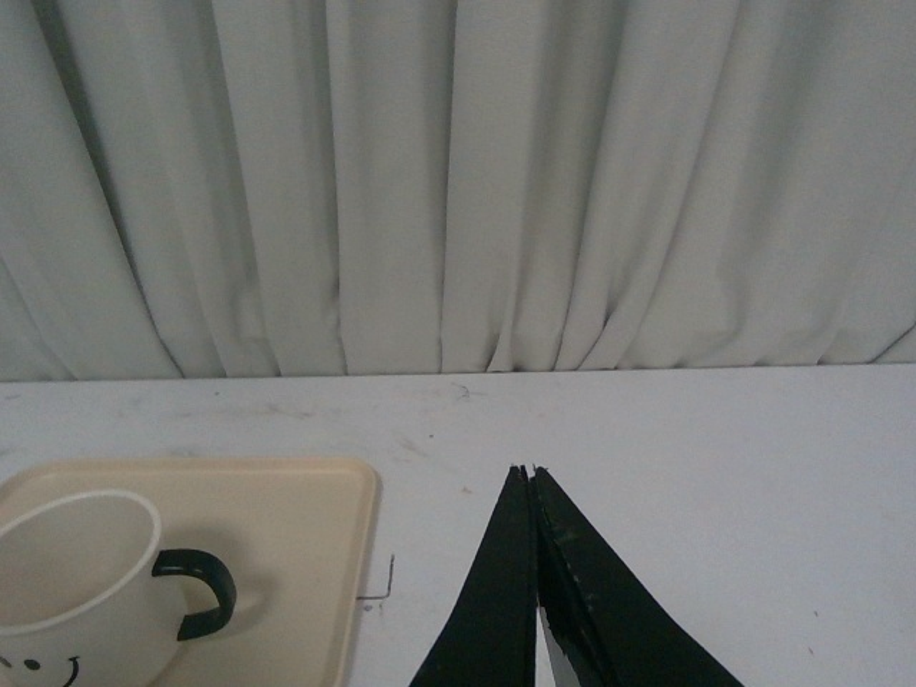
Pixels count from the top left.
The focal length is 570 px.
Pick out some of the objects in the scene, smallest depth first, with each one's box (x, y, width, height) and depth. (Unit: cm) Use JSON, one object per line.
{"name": "beige plastic tray", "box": [0, 458, 376, 229], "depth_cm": 43.1}
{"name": "white curtain", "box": [0, 0, 916, 379], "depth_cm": 47.9}

